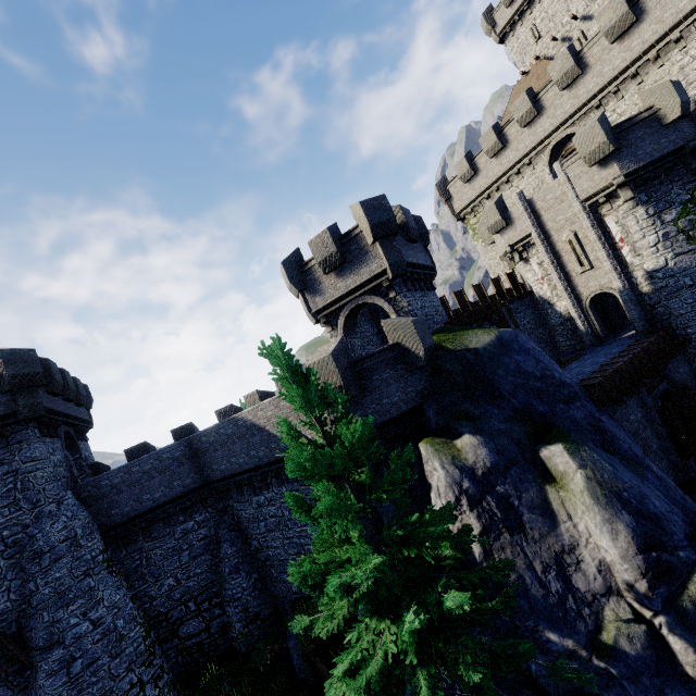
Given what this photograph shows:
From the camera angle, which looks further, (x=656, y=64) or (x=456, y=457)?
(x=656, y=64)

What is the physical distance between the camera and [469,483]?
435 inches

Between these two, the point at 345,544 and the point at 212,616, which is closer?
the point at 345,544

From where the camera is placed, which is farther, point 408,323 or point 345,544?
point 408,323

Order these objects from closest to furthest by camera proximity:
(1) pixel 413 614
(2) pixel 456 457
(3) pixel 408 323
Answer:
(1) pixel 413 614 < (2) pixel 456 457 < (3) pixel 408 323

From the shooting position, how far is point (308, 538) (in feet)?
51.8

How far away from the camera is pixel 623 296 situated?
65.5 ft

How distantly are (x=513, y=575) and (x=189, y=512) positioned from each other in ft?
51.3

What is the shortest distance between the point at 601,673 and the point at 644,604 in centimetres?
202

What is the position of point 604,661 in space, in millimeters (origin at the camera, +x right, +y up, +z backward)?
(6330, -7755, -8602)

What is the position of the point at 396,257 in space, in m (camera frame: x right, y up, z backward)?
(2.19, 4.12, -15.78)

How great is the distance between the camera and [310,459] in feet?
24.6

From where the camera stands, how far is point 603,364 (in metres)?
17.0

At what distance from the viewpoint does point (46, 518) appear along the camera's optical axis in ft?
48.7

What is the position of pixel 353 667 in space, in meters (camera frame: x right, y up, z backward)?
(0.11, -5.93, -6.46)

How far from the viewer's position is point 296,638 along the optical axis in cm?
1488

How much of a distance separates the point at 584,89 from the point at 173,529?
35.1m

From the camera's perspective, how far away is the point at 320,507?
7012 millimetres

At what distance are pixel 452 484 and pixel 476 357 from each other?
5.27m

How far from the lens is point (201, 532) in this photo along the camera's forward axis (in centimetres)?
1823

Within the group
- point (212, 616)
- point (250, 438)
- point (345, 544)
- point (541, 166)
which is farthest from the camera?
point (541, 166)

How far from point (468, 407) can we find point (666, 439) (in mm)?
10722

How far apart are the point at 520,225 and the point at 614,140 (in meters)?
6.41
